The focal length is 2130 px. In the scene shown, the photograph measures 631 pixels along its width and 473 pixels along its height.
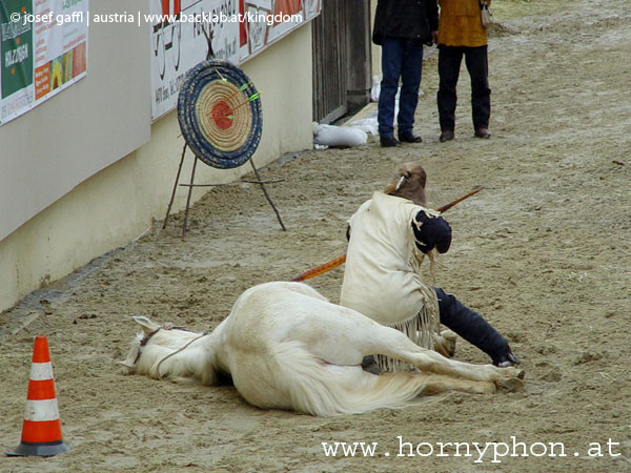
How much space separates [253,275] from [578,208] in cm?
355

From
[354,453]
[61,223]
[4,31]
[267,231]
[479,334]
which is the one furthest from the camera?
[267,231]

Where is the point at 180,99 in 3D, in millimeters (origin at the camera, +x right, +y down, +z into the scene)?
(-1043, -1060, 16453)

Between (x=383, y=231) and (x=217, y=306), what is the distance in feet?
10.4

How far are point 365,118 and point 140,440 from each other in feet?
60.8

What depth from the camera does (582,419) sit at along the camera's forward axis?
344 inches

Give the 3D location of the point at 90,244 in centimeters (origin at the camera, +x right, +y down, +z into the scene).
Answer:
(-163, 6, 1550)

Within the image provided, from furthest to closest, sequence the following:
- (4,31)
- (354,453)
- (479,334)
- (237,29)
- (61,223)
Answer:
(237,29) → (61,223) → (4,31) → (479,334) → (354,453)

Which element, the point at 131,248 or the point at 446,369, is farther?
the point at 131,248

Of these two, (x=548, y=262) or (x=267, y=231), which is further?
(x=267, y=231)

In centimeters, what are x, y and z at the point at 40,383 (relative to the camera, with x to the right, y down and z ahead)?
(-110, 59, 852)

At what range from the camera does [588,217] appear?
16.5 m

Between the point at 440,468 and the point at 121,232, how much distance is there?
8.75m

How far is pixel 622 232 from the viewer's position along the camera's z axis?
15578 millimetres

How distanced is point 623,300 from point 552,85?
15670 mm

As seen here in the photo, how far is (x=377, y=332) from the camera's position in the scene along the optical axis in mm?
9508

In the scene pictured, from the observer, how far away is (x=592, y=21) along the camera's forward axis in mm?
36844

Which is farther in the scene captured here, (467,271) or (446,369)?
(467,271)

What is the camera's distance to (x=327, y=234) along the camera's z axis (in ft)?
54.8

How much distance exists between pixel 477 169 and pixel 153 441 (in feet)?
39.0

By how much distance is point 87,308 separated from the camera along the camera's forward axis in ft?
44.0

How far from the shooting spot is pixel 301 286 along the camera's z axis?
1001 centimetres

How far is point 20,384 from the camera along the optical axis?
10.5m
